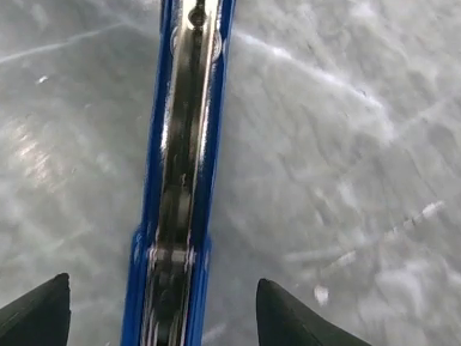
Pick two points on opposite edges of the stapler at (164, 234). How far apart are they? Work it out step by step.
Real span ≈ 2.9 cm
Edges: (137, 231), (208, 239)
Apparent span = √((208 − 137)² + (239 − 231)²) = 71 px
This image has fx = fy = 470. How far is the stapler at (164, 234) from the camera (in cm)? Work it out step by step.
Depth = focal length × real span ÷ apparent span = 470 × 2.9 ÷ 71 = 19.2 cm
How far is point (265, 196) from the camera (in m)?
0.19
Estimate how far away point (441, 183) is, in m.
0.19
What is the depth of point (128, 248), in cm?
19.5
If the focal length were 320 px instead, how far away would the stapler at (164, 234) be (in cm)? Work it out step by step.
Depth = focal length × real span ÷ apparent span = 320 × 2.9 ÷ 71 = 13.1 cm
